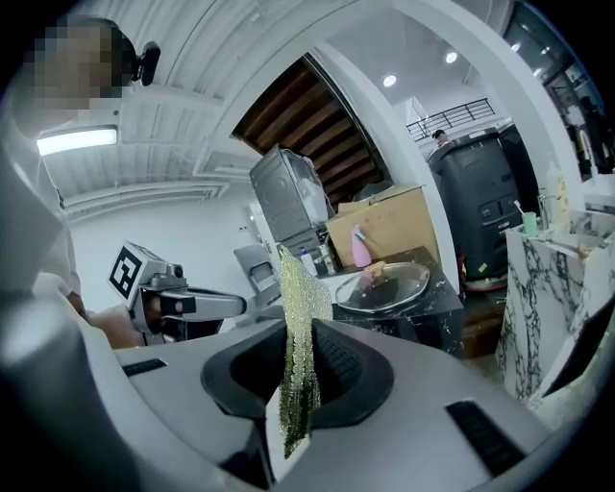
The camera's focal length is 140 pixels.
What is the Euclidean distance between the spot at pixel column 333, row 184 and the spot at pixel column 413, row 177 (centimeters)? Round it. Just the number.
196

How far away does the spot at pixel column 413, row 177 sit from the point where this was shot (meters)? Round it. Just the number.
0.71

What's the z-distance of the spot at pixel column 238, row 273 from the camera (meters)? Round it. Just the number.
2.35

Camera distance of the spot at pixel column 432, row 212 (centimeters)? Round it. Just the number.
67

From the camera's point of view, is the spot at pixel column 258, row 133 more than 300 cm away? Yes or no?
No.

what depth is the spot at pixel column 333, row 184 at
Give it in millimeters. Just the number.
2535

